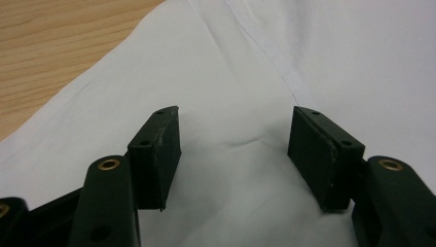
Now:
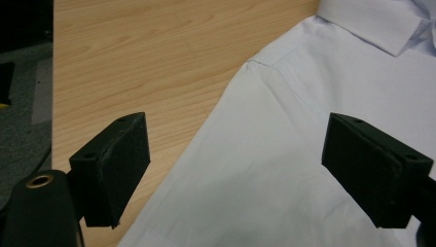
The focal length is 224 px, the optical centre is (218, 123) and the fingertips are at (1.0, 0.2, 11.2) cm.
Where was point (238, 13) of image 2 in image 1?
out of view
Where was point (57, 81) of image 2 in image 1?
out of view
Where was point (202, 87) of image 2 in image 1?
[114, 25]
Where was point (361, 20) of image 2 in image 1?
out of view
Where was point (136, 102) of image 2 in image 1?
[11, 43]
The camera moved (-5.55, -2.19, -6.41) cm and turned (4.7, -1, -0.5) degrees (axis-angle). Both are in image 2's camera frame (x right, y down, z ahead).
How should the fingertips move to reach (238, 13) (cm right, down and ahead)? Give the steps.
In image 1: out of view, so can't triangulate
Depth ≈ 31.3 cm
Right of the camera = (x − centre x) × depth / focal length = (238 − 218) × 31.3 / 224 = 2.8 cm
Down from the camera = (y − centre y) × depth / focal length = (13 − 123) × 31.3 / 224 = -15.4 cm
Offset = (right, down, depth) − fingertips = (2.8, -15.4, 31.3) − (1.0, 0.2, 11.2) = (1.8, -15.6, 20.1) cm
Between the fingers? no
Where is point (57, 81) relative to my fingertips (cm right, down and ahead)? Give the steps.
In image 1: out of view, so can't triangulate
Depth ≈ 24.0 cm
Right of the camera ≈ -17.5 cm
Down from the camera ≈ -4.5 cm
Offset = (right, down, depth) − fingertips = (-17.5, -4.5, 24.0) − (1.0, 0.2, 11.2) = (-18.5, -4.7, 12.8) cm
Between the fingers? no
